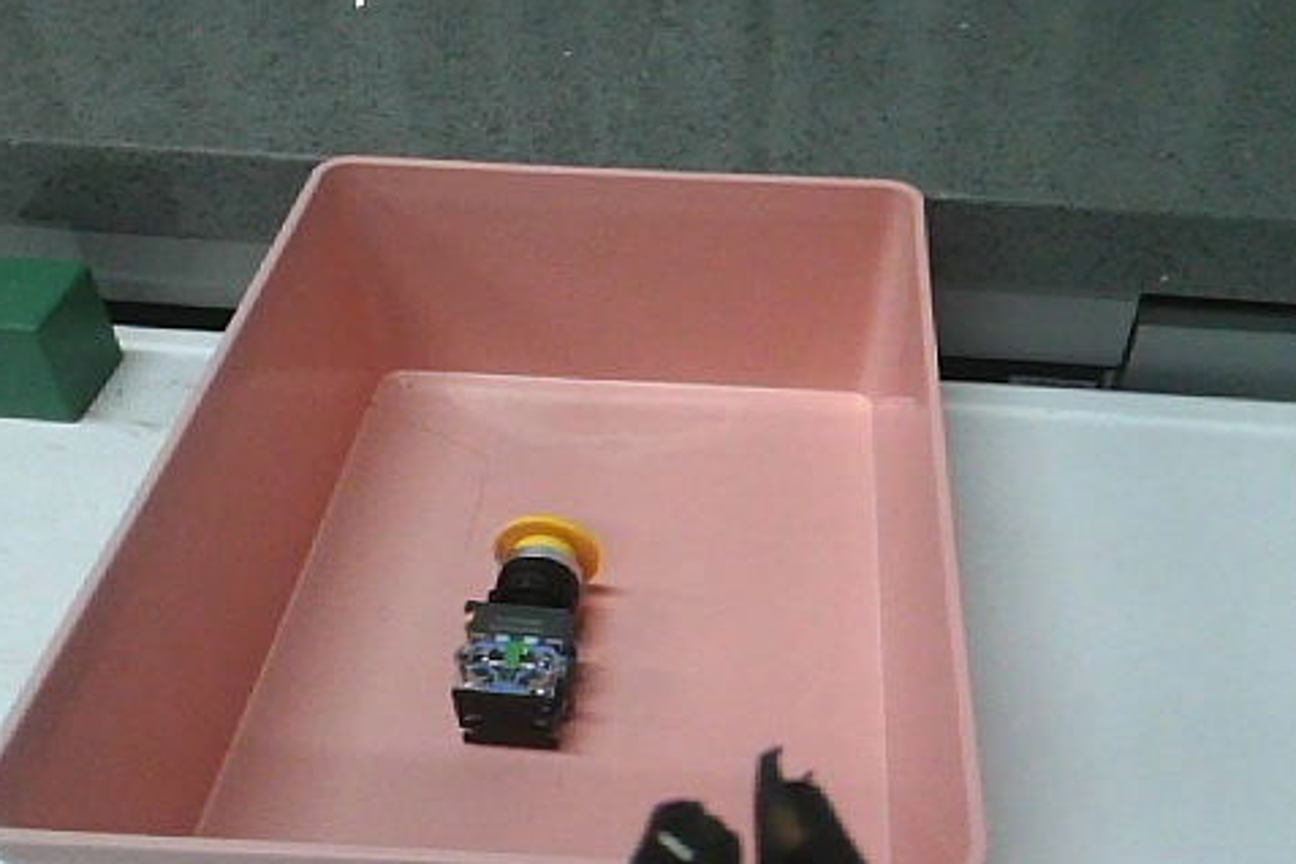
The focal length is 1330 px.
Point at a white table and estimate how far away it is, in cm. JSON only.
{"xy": [1270, 699], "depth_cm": 47.3}
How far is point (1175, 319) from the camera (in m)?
0.580
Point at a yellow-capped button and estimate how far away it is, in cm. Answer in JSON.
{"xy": [523, 639], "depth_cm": 43.9}
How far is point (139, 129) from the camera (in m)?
0.562
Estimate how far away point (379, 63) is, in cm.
61.2
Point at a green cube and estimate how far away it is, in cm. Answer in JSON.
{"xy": [23, 338], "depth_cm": 53.9}
